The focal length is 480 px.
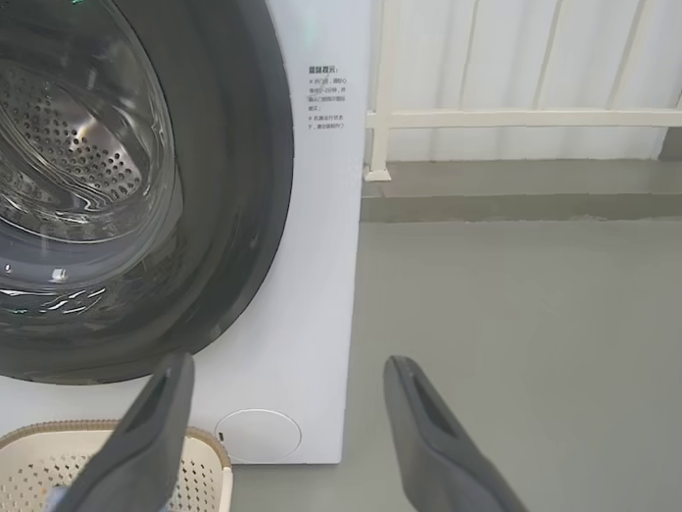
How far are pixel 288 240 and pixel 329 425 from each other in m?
0.257

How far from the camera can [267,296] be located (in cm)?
47.7

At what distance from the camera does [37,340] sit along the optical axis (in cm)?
43.7

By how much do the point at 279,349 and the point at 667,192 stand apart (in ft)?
4.078

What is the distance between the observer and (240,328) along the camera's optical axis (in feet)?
1.616

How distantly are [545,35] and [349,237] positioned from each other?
1123 mm

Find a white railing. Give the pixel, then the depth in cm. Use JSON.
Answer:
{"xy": [628, 120], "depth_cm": 138.9}

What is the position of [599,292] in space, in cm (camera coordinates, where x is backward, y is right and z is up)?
(-105.2, 51.4, -7.8)

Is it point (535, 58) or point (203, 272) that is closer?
point (203, 272)

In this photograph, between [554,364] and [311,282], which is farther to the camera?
[554,364]

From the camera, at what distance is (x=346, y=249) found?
46.0cm

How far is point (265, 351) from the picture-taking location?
510 millimetres

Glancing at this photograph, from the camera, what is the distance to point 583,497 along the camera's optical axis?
2.047ft

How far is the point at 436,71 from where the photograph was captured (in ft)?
4.481

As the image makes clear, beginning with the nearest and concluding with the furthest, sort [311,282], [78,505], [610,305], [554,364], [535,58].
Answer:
[78,505]
[311,282]
[554,364]
[610,305]
[535,58]

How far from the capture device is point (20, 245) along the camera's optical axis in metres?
0.479

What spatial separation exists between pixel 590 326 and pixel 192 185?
0.829m

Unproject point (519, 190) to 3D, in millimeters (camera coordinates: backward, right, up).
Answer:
(-1349, 447, 160)
